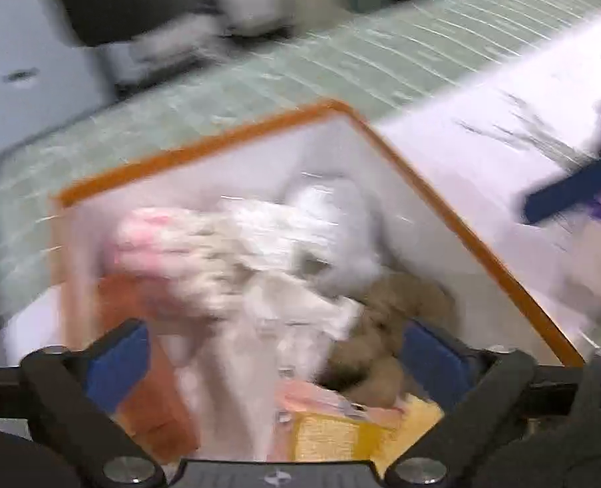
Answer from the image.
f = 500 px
How far does the surface at column 24, row 322 sit from the surface at column 255, row 18?
195.0 centimeters
quick q: the surface at column 381, row 348 farther from cam than the surface at column 255, row 18? Return a boolean.
false
Depth order question: does the surface at column 80, row 282 come after the surface at column 81, row 174 going away from the camera? Return a boolean.
false
Which lies at a shorter distance from the camera: the surface at column 406, row 411 or the surface at column 296, row 302?
the surface at column 406, row 411
Find the depth of the surface at column 24, row 322.
37.7 centimeters
